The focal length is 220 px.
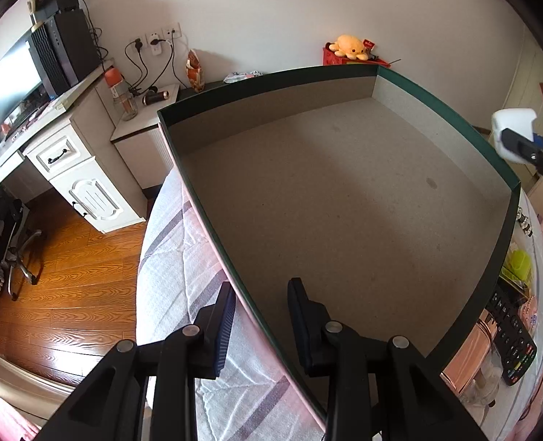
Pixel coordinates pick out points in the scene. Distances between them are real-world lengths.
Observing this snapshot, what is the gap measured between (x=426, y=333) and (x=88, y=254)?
1358 millimetres

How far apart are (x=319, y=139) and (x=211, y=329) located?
7.28 inches

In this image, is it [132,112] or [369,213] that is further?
[132,112]

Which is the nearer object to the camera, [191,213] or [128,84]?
[191,213]

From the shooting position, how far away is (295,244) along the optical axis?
0.473 ft

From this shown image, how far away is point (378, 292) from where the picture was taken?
12.6 cm

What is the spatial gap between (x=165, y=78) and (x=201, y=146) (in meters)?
1.069

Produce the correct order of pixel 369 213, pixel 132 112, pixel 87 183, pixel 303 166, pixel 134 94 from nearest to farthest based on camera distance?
1. pixel 369 213
2. pixel 303 166
3. pixel 87 183
4. pixel 132 112
5. pixel 134 94

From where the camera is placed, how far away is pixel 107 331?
2.315ft

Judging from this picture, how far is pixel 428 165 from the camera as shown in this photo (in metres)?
0.188

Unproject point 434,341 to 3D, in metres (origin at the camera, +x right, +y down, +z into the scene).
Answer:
(0.113, 0.080, 0.105)

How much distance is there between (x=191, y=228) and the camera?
0.501 feet

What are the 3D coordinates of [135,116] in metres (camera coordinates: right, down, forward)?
(-0.597, -0.474, 0.782)

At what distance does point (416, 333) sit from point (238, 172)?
0.588 feet

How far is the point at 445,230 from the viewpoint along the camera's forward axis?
0.486ft

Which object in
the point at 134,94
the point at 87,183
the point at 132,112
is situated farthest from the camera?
the point at 134,94

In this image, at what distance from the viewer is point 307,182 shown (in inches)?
6.77

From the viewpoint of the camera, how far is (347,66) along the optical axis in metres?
0.203

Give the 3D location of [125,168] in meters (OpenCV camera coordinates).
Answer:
(-0.668, -0.249, 0.850)

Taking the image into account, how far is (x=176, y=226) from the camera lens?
15.6 cm

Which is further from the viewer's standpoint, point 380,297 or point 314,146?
point 314,146

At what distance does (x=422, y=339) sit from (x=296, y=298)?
0.099 meters

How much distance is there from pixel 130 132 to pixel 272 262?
0.921 m
